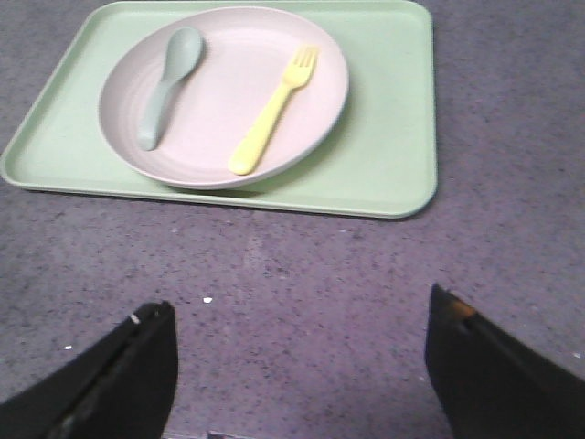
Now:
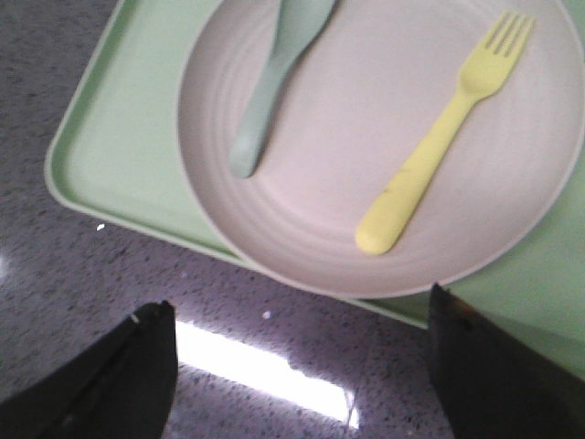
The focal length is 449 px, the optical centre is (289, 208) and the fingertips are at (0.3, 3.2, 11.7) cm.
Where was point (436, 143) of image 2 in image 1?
[272, 109]
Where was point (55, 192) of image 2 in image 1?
[9, 179]
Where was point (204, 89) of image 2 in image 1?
[116, 102]
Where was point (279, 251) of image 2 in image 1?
[178, 184]
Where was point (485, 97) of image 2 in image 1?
[299, 87]
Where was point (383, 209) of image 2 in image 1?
[244, 147]
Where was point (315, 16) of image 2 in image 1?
[190, 60]
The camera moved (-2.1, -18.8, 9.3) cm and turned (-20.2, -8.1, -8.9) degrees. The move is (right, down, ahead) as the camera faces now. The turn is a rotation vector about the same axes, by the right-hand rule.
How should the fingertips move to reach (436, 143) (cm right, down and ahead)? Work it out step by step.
Match in image 1: (272, 109)
Lens distortion: small
With the camera's turn undone = (272, 109) rotated by (20.2, 8.1, 8.9) degrees = (371, -77)
Parallax in y = -77 − 143 = -220 px
Pixels from centre = -77 − 208 = -285 px
Depth = (focal length × move down − pixels from centre × move ahead) / parallax = (449 × (-18.8) − (-285) × 9.3) / (-220) = (-8441.2 − (-2650.5)) / (-220) = -5790.7 / (-220) = 26.3 cm
Right of the camera = (x − centre x) × depth / focal length = (436 − 289) × 26.3 / 449 = 8.6 cm
Down from the camera = (y − centre y) × depth / focal length = (143 − 208) × 26.3 / 449 = -3.8 cm
From the fingertips = (right, down, depth) − fingertips = (8.6, -3.8, 26.3) − (0.3, 3.2, 11.7) = (8.3, -7.0, 14.6) cm
Between the fingers? no
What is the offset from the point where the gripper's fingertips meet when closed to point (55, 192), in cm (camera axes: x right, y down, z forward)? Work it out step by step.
Match in image 1: (9, 179)
Lens distortion: small
With the camera's turn undone = (9, 179) rotated by (20.2, 8.1, 8.9) degrees = (88, -23)
Parallax in y = -23 − 192 = -215 px
Pixels from centre = -23 − 208 = -231 px
Depth = (focal length × move down − pixels from centre × move ahead) / parallax = (449 × (-18.8) − (-231) × 9.3) / (-215) = (-8441.2 − (-2148.3)) / (-215) = -6292.9 / (-215) = 29.3 cm
Right of the camera ≈ -15.1 cm
Down from the camera ≈ -1.1 cm
From the fingertips = (right, down, depth) − fingertips = (-15.1, -1.1, 29.3) − (0.3, 3.2, 11.7) = (-15.4, -4.3, 17.6) cm
Between the fingers? no
